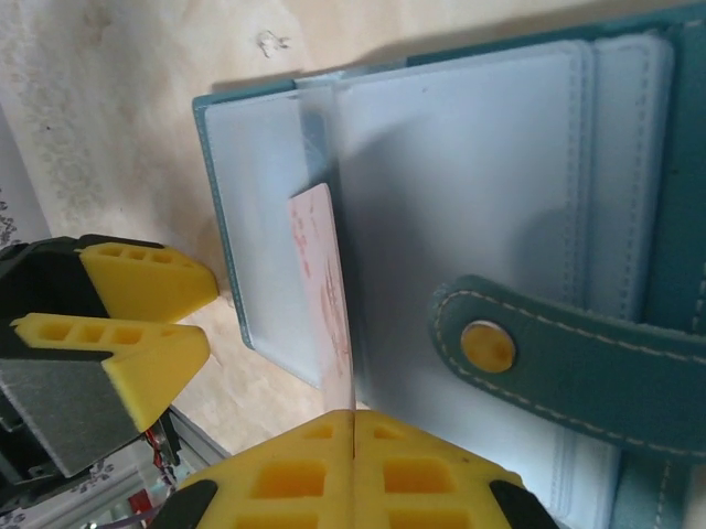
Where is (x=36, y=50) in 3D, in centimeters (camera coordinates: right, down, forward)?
(-25.2, -17.5, 34.2)

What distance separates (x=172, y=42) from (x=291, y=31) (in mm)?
80

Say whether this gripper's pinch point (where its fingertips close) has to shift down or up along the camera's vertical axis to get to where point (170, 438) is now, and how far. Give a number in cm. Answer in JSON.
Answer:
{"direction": "down", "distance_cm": 12.8}

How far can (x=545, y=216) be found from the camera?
0.074m

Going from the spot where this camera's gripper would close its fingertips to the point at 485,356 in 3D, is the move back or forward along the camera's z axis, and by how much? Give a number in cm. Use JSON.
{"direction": "back", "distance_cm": 2.0}

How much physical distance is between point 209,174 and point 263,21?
0.058m

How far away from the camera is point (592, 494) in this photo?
8.5 cm

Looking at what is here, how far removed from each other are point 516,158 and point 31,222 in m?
0.793

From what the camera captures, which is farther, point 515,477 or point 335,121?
point 335,121

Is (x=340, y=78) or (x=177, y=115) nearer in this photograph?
(x=340, y=78)

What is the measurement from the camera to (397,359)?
0.114 m

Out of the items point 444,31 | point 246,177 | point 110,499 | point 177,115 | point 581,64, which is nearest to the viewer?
point 581,64

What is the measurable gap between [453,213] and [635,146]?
3.3 centimetres

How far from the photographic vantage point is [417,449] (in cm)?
7.3

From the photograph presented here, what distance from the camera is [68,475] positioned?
0.529ft

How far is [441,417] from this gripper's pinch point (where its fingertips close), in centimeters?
2.7

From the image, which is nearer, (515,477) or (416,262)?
(515,477)

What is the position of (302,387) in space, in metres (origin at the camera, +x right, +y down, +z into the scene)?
(-0.021, 0.050, 0.183)

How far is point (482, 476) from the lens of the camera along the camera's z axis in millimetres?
64

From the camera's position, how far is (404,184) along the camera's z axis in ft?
0.308

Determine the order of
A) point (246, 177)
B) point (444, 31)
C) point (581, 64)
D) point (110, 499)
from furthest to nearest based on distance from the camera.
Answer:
point (110, 499), point (246, 177), point (444, 31), point (581, 64)

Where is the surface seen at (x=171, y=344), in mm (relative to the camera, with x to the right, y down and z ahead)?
(-68, 28, 162)

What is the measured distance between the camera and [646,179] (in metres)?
0.061

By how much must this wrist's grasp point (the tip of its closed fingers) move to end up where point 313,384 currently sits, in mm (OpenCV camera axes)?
(-14, 5, 59)

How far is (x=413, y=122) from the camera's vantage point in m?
0.087

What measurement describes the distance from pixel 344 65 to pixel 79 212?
1.372ft

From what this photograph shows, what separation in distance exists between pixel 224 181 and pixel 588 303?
123 mm
